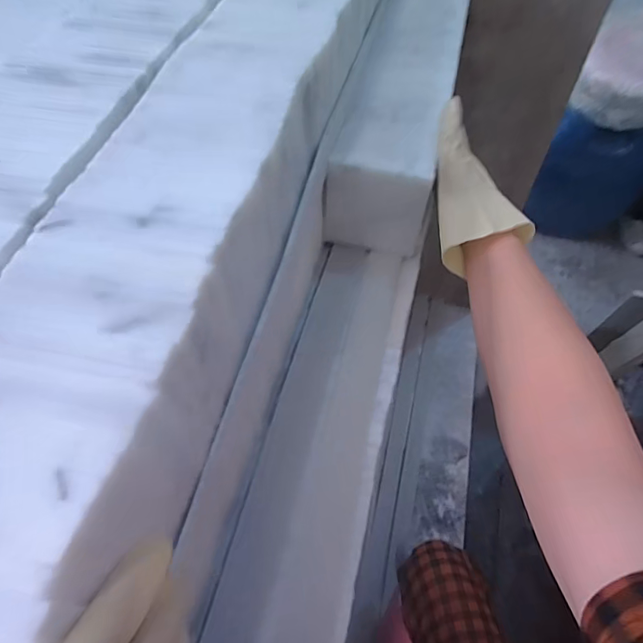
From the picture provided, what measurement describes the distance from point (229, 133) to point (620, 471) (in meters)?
0.301

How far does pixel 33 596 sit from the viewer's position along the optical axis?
0.150m

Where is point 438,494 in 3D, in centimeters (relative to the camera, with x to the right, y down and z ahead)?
(26.5, 38.6, 92.0)

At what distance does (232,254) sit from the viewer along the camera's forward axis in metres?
0.244

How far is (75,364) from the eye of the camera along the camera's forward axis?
0.636 ft

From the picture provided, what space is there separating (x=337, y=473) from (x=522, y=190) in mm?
727

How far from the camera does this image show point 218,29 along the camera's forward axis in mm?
333

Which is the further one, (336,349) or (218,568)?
(336,349)

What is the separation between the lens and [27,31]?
1.113 ft

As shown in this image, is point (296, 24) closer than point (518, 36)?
Yes

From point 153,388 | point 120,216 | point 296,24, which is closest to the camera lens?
point 153,388

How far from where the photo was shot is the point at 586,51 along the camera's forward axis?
63.6 cm

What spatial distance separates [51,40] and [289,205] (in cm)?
21.6

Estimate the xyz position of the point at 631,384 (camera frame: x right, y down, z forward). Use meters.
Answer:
(0.706, 0.142, 0.903)

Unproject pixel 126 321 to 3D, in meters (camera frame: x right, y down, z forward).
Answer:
(-0.090, 0.000, 0.203)

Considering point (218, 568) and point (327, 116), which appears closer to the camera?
point (218, 568)

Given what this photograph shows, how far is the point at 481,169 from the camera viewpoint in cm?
37.7

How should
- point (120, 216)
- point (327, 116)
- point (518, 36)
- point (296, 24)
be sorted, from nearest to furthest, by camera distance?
point (120, 216) → point (296, 24) → point (327, 116) → point (518, 36)

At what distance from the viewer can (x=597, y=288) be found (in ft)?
4.570

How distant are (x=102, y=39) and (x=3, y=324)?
0.246 metres

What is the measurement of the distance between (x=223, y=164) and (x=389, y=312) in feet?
0.763

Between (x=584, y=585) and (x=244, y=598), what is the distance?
0.768 feet

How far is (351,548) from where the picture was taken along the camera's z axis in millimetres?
330
